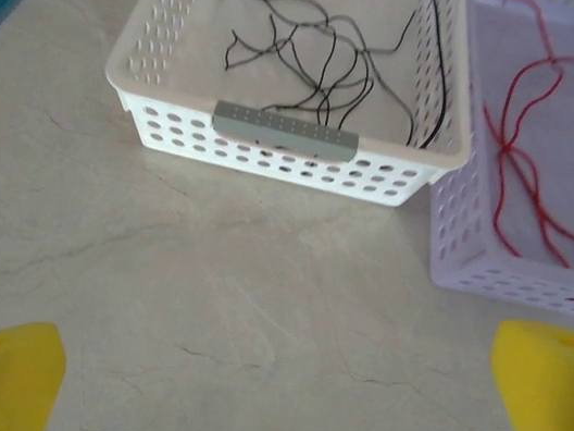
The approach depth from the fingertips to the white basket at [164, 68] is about 10 inches.
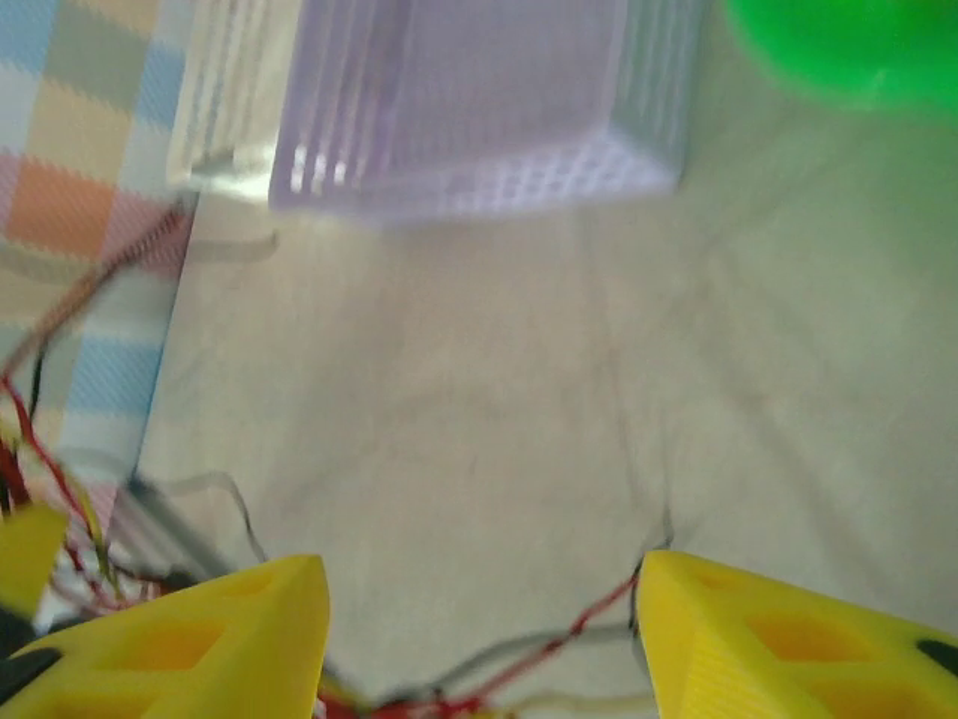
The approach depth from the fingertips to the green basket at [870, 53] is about 4 inches.
